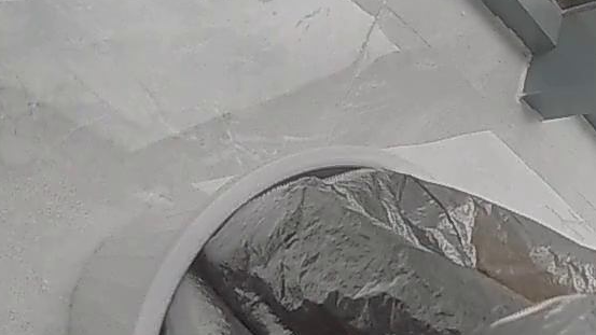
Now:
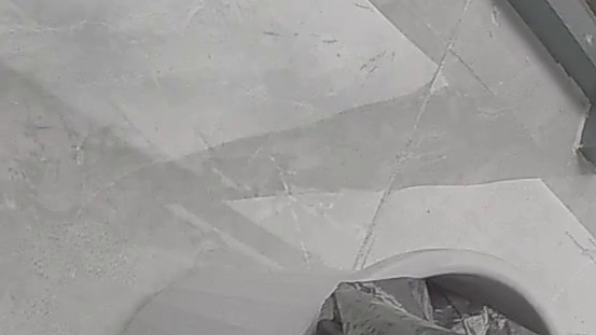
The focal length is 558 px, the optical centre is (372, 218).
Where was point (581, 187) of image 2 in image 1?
[527, 134]
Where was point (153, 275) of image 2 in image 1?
[109, 219]
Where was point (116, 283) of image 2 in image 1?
[75, 228]
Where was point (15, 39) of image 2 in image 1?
out of view
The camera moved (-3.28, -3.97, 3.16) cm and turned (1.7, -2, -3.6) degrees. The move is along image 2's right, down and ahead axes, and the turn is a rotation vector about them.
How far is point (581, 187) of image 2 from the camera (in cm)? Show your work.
Same point in image 1: (527, 134)
Lens distortion: too large to triangulate
Estimated depth ≈ 73.6 cm
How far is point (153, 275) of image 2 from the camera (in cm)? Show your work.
Same point in image 1: (109, 219)
Lens distortion: too large to triangulate
Estimated depth ≈ 38.2 cm
